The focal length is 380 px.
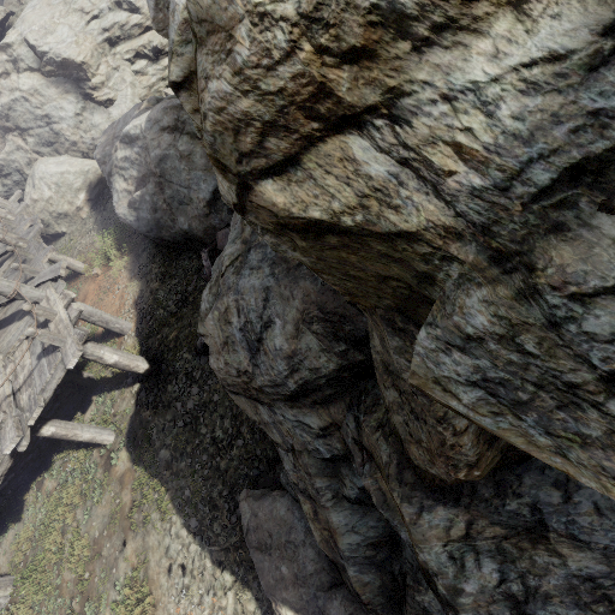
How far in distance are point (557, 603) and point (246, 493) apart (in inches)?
214

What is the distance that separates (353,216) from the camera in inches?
55.6

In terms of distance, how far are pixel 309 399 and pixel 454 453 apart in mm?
2584

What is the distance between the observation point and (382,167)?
1274 mm

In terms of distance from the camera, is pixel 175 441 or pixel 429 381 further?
pixel 175 441

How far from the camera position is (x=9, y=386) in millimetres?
8981

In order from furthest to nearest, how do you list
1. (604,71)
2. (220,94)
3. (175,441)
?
1. (175,441)
2. (220,94)
3. (604,71)

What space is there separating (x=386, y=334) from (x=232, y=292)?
3400 millimetres

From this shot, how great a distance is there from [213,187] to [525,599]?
9068 millimetres

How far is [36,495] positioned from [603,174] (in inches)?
575

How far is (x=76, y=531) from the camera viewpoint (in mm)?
9719

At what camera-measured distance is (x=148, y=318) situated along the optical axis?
11277mm

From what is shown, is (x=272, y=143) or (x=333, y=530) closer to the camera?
(x=272, y=143)

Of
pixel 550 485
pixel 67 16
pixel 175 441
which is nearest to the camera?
pixel 550 485

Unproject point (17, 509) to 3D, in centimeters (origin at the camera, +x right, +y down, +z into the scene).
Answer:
(-867, 599, 1144)

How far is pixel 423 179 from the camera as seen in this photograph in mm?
1222

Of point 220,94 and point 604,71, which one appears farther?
point 220,94

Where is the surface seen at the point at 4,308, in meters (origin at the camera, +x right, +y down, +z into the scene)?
(-9.39, 0.00, 11.36)

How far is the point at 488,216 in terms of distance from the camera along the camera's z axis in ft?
3.84

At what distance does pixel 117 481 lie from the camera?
9.68m

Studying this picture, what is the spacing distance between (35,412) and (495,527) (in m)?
8.90

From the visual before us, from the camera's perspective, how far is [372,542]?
17.1 ft

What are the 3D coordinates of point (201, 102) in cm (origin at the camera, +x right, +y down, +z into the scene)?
(-45, -87, 154)
